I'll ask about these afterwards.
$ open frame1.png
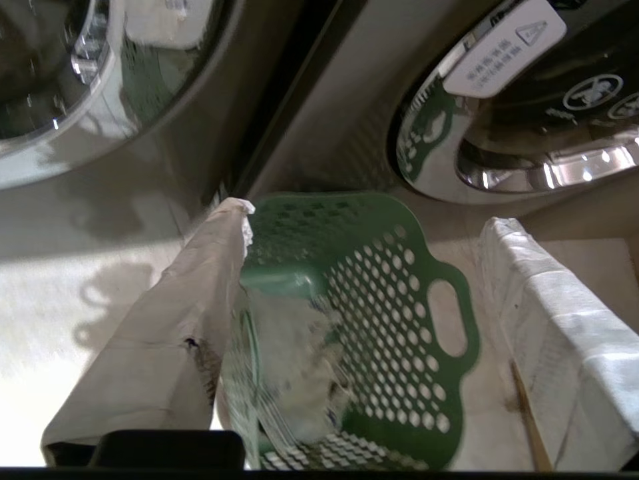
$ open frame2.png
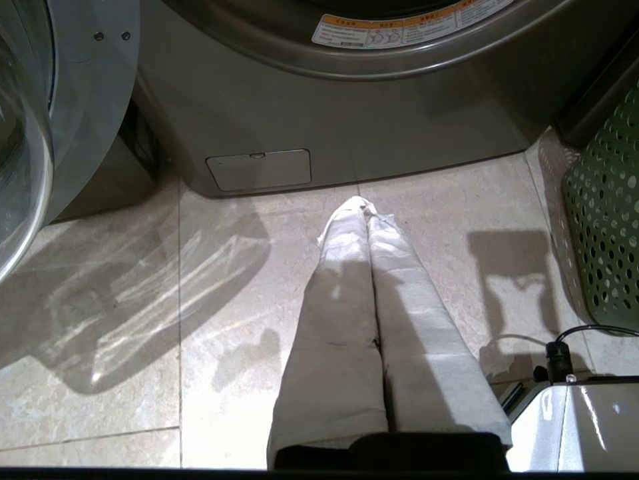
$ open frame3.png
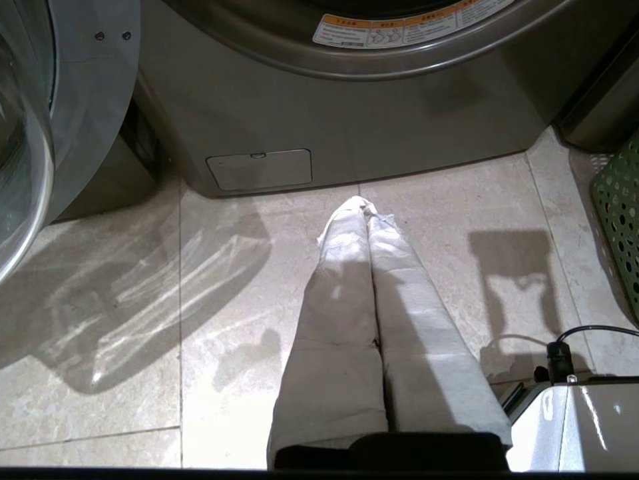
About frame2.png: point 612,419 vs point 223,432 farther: point 223,432
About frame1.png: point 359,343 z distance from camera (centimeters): 71.9
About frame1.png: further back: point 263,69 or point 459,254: point 459,254
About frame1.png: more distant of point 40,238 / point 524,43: point 40,238
